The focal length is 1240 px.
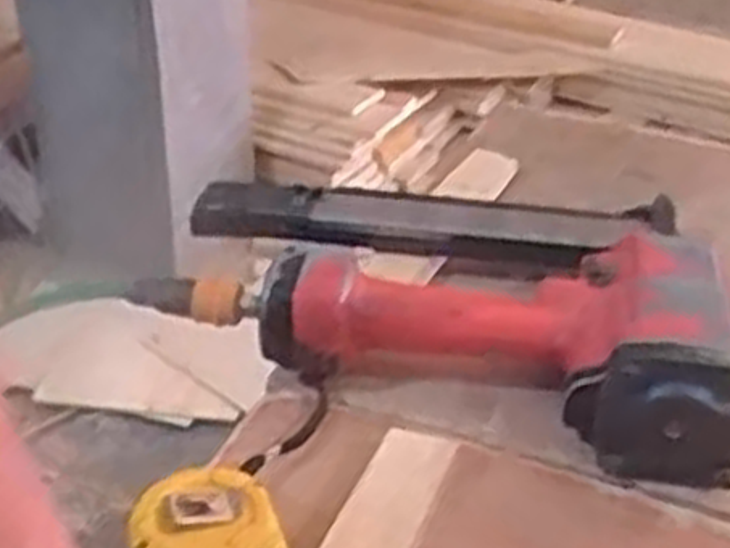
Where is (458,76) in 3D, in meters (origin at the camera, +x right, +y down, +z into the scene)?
(0.173, -0.362, 2.285)

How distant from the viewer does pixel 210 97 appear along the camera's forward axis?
2.178 metres

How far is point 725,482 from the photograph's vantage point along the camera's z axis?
615 mm

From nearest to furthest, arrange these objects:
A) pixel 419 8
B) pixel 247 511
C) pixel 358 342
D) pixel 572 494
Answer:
1. pixel 247 511
2. pixel 572 494
3. pixel 358 342
4. pixel 419 8

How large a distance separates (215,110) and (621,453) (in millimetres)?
1646

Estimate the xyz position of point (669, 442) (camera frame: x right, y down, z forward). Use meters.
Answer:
(0.151, 0.084, 0.607)

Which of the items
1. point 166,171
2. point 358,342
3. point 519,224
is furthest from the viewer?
point 166,171

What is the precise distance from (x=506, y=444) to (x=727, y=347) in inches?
5.11

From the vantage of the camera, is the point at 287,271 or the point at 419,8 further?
the point at 419,8

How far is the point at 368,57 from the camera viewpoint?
2.337m

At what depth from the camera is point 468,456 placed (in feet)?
2.104

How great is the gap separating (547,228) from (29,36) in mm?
1538

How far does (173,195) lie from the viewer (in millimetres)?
2149

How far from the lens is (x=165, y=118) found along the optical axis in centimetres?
210.8

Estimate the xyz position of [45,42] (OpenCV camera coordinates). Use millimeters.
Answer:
(-522, -379, 2091)

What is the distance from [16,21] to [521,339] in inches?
64.84

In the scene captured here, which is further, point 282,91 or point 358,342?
point 282,91

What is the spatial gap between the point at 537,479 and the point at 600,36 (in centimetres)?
187.7

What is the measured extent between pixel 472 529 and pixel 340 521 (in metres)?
0.070

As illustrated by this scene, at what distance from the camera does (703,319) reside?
2.016 ft

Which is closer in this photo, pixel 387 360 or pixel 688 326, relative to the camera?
pixel 688 326

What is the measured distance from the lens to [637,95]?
2365 mm

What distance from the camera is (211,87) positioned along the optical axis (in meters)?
2.188
